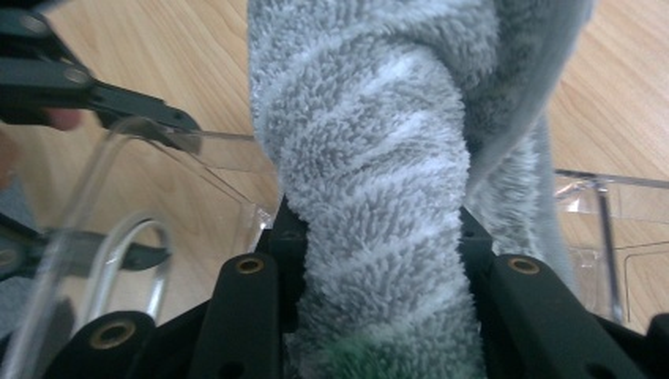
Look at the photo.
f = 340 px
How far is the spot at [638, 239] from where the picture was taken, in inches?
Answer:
Roughly 8.9 in
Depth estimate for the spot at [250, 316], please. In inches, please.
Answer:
Roughly 2.3 in
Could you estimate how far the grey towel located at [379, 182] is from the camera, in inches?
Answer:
Roughly 2.9 in
